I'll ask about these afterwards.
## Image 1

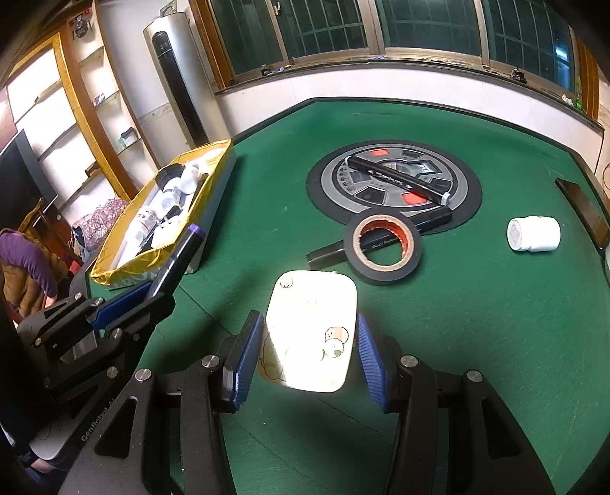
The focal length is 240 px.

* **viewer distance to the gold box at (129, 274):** 21.4 centimeters
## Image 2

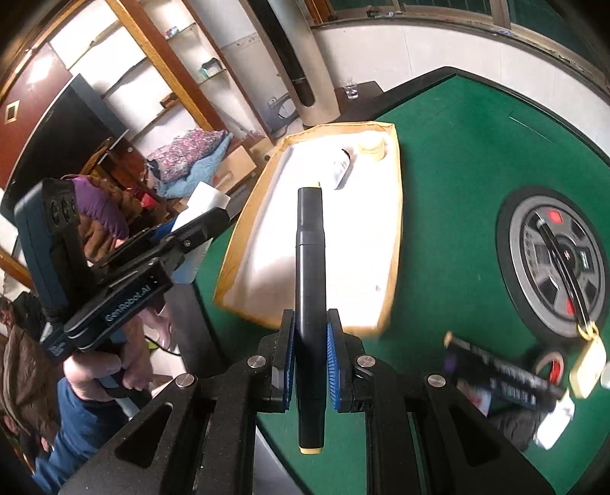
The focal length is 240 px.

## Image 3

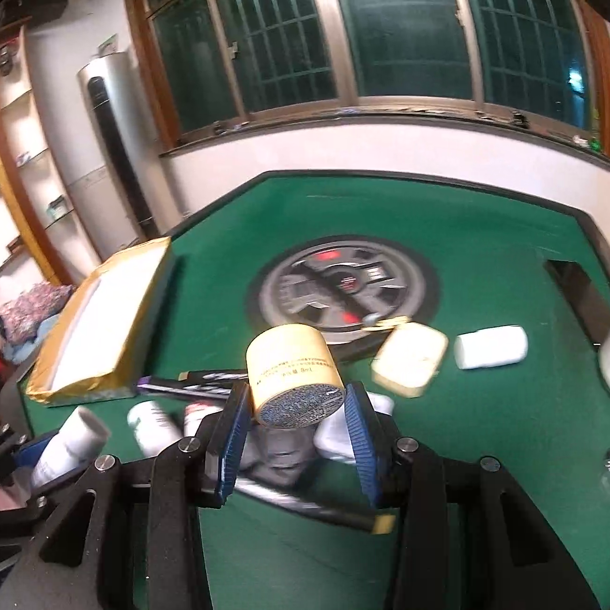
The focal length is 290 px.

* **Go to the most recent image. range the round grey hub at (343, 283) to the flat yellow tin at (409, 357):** 13.5 centimeters
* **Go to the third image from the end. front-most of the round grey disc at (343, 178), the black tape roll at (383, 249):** The black tape roll
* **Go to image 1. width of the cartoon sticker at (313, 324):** 4.3 centimeters
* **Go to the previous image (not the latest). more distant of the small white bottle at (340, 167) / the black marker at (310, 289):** The small white bottle
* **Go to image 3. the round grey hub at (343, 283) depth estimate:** 32.3 centimeters
